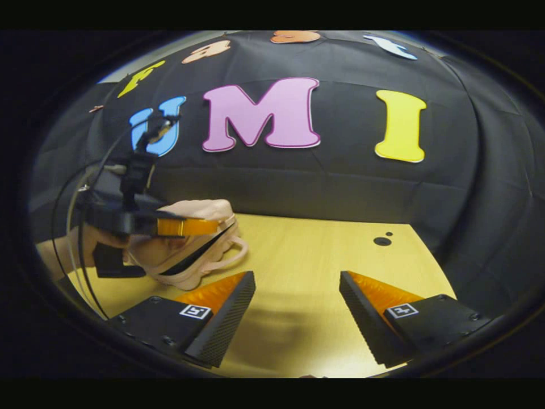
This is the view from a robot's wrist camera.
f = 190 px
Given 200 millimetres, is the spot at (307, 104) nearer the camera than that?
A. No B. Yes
A.

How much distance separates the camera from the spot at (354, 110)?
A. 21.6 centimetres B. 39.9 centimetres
B.

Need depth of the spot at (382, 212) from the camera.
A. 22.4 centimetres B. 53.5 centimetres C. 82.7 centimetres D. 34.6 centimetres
B.

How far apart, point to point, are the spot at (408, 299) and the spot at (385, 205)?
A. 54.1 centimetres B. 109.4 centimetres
A.

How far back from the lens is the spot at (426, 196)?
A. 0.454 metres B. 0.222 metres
A.

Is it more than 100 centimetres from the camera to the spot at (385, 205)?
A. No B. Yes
A.

